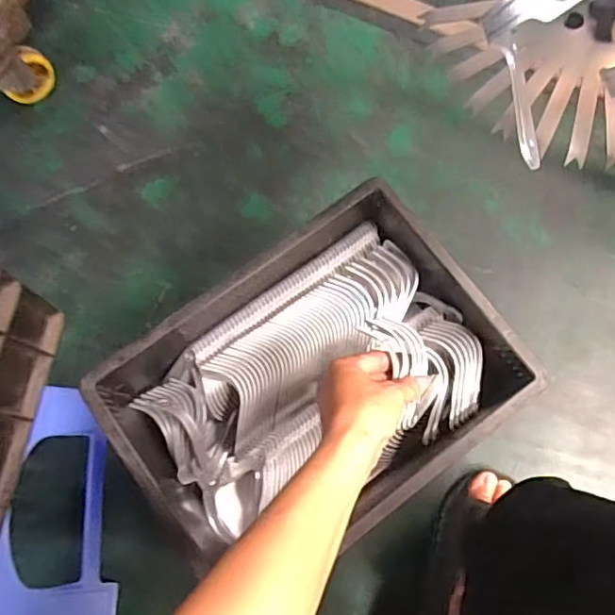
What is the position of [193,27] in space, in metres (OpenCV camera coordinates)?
(-0.171, -0.422, 0.864)

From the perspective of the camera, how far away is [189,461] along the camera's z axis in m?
0.536

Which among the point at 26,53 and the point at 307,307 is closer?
the point at 307,307

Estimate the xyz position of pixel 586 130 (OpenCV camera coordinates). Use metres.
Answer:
(0.156, -0.099, 0.321)

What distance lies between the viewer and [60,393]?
58.4cm

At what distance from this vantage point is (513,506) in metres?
0.519

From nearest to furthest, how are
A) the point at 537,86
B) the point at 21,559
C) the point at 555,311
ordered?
the point at 537,86 < the point at 21,559 < the point at 555,311

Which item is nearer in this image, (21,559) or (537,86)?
(537,86)

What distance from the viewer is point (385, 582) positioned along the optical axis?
649 millimetres

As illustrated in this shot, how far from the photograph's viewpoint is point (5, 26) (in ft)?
2.365

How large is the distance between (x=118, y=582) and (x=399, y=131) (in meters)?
0.679

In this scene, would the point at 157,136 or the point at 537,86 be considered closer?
the point at 537,86

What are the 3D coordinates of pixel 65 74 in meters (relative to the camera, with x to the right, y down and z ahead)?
(-0.354, -0.340, 0.839)

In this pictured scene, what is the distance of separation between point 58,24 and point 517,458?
2.934ft

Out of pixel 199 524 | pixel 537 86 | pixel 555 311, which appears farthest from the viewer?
pixel 555 311

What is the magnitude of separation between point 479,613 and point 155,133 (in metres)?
0.713

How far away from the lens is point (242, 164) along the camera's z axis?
31.84 inches

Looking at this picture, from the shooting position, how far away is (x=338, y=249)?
58.2 cm

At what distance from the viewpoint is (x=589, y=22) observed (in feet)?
1.087

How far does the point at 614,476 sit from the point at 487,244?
1.063 feet

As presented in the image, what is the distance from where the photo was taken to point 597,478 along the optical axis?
692 mm

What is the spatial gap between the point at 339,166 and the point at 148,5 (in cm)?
39.6

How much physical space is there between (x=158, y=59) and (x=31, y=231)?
1.036 ft
